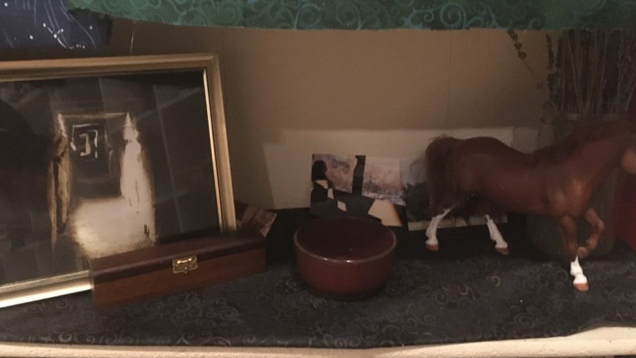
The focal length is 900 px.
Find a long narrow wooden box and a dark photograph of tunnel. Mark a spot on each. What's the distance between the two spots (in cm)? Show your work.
Long narrow wooden box: pixel (175, 267), depth ≈ 110.7 cm
Dark photograph of tunnel: pixel (77, 170), depth ≈ 111.3 cm
Gap across the image ≈ 17.0 cm
Depth gap = 111.3 - 110.7 = 0.6 cm
Straight-line distance = √(gap across the image² + depth gap²) = √(17.0² + 0.6²) = 17.0 cm
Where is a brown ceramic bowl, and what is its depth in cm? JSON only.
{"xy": [345, 256], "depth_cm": 118.4}
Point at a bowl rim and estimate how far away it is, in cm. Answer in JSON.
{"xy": [346, 259], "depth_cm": 108.2}
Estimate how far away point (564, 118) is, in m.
1.163
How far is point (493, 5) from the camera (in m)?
0.977
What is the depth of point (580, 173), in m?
1.100
